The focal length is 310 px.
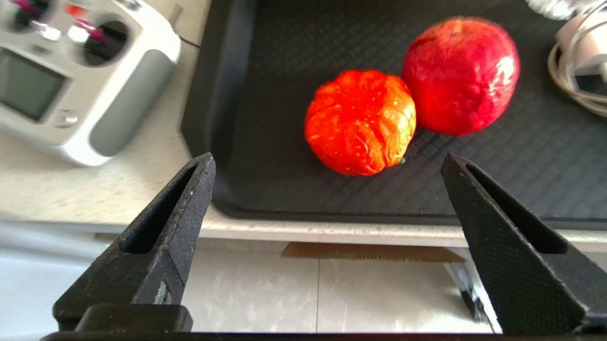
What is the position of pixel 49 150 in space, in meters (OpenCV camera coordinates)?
(-0.216, -0.018, 0.254)

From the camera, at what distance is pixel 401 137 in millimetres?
191

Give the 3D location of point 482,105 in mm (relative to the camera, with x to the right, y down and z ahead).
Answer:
(113, -42, 193)

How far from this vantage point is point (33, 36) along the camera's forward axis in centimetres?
27.7

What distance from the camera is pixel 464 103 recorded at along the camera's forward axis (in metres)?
0.20

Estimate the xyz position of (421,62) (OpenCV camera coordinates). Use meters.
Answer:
(0.077, -0.072, 0.201)

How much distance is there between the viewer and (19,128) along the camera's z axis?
0.25 m

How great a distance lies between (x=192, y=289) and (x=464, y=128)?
1027 mm

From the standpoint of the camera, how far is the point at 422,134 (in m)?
0.26

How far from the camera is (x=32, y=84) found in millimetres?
263

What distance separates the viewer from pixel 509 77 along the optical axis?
18.8 centimetres

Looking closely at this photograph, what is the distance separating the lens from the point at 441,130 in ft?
0.71

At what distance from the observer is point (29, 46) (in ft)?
0.90
